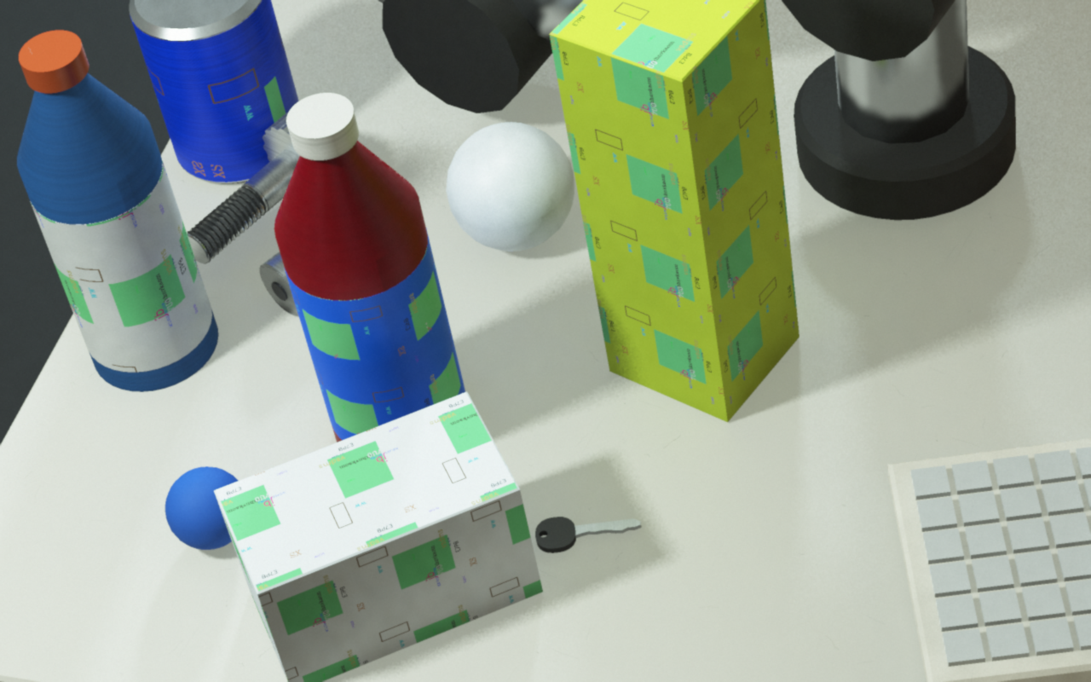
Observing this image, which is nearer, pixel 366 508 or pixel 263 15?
pixel 366 508

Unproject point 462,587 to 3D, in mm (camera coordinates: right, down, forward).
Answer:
(-38, 112, 1165)

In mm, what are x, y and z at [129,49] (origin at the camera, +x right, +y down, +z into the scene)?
(-423, -297, 2618)

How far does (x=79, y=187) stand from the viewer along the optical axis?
1.216 m

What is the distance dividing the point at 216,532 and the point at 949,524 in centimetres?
34.1

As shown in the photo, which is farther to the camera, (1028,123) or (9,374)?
(9,374)

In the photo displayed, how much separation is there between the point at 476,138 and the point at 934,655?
375 mm

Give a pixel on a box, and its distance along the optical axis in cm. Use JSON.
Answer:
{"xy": [382, 540], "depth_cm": 112.6}

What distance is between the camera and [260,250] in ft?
4.522

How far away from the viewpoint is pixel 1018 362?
1246 mm

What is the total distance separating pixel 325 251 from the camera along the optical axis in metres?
1.151

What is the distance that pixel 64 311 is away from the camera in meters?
2.360

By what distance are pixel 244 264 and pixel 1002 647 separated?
1.561ft

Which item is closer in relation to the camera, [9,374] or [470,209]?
[470,209]

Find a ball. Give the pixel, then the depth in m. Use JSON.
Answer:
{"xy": [199, 508], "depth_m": 1.208}

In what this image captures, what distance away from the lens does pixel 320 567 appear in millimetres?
1121

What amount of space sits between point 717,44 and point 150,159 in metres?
0.297

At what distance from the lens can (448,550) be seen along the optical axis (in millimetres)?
1145

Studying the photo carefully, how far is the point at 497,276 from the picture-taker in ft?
4.392
